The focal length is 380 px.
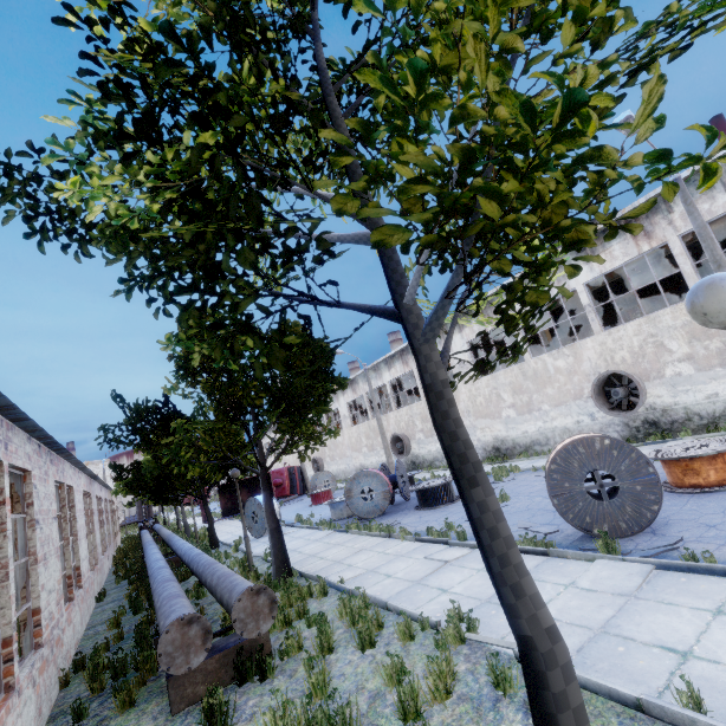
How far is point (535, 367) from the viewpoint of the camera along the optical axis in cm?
2130

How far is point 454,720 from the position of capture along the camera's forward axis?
13.5 feet

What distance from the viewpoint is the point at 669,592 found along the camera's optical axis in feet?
17.5

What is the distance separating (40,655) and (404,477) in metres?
14.8

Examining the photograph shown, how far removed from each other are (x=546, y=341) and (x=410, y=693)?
2270cm

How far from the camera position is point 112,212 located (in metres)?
3.95

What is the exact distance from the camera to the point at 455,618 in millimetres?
6077

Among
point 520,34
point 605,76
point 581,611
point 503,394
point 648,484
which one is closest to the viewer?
point 520,34

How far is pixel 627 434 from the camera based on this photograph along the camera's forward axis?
1766cm

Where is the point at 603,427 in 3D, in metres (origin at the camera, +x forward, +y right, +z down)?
(18.52, 11.91, 3.19)

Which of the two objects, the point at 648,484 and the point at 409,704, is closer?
the point at 409,704

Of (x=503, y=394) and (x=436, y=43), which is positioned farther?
(x=503, y=394)

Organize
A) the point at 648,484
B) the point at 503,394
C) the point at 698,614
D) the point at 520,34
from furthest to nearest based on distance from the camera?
the point at 503,394 → the point at 648,484 → the point at 698,614 → the point at 520,34

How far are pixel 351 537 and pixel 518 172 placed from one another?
14358 mm

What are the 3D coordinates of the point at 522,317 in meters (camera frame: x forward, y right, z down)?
(4.05, 1.72, -0.49)

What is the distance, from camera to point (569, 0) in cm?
208

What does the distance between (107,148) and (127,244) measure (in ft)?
3.37

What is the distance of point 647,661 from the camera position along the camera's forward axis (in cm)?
418

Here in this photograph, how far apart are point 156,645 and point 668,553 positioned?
8.61 metres

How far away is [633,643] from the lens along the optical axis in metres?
4.52

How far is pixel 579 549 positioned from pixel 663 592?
7.11 feet

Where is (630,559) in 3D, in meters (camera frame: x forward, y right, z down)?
(6.34, 4.54, 3.33)

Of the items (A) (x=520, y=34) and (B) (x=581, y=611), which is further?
(B) (x=581, y=611)
